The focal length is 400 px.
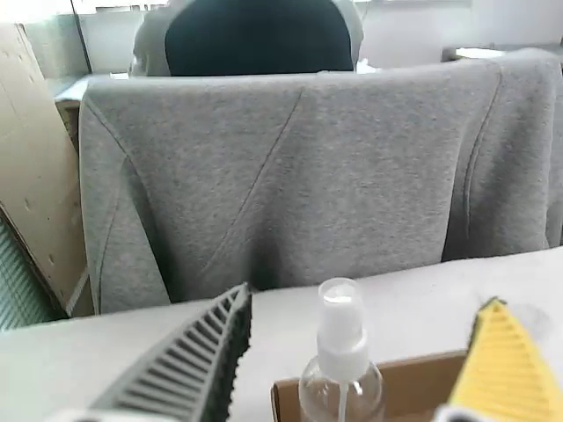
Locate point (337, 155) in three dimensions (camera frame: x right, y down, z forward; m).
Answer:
(0.050, -0.052, 0.364)

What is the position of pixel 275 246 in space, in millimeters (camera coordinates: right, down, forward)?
(-7, 35, 404)

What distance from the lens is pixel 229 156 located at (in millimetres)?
359

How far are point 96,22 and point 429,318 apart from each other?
1.952 meters

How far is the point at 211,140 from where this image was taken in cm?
35.1

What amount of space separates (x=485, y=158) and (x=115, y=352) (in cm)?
40.2

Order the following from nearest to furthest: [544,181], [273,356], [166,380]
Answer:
1. [166,380]
2. [273,356]
3. [544,181]

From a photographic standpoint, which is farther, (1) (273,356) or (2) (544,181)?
(2) (544,181)

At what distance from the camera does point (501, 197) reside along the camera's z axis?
0.439 m

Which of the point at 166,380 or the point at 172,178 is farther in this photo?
the point at 172,178

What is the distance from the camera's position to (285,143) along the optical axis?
1.161ft

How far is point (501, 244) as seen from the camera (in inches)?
17.67

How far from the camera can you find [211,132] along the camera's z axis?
348 mm

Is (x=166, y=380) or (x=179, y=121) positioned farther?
(x=179, y=121)

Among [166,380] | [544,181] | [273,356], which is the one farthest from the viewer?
[544,181]

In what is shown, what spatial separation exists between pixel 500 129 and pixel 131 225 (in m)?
0.378

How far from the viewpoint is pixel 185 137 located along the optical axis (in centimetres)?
34.8

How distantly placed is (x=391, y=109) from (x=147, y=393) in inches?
13.08

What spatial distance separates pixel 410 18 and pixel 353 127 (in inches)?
67.12

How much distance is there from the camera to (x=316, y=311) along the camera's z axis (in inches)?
14.08

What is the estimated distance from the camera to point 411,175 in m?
0.385

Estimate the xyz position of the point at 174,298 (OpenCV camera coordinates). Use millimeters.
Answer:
(-115, 92, 421)

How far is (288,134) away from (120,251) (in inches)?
7.70
